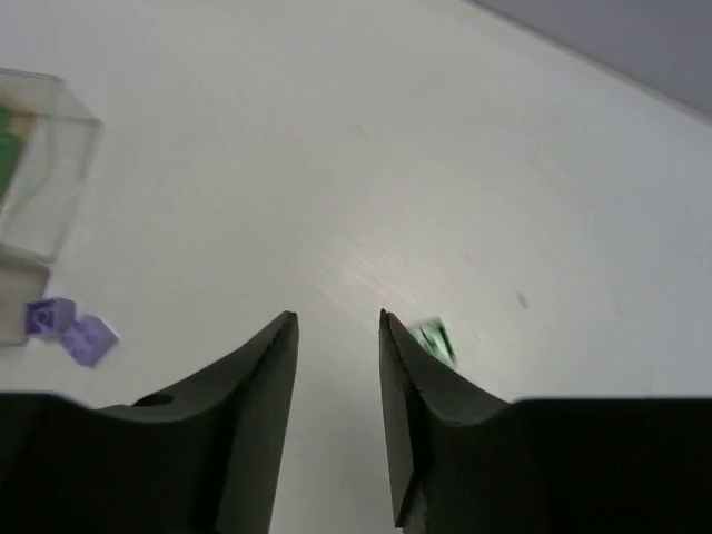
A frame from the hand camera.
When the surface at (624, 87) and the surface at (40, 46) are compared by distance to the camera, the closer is the surface at (624, 87).
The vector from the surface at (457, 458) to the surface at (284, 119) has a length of 42.1 cm.
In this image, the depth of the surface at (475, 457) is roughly 4.8 cm.
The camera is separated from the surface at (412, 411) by 7.8 cm.
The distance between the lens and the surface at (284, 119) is 42.6 cm.
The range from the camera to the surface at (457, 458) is 5.0 cm.
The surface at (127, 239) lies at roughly 41.8 cm from the camera.
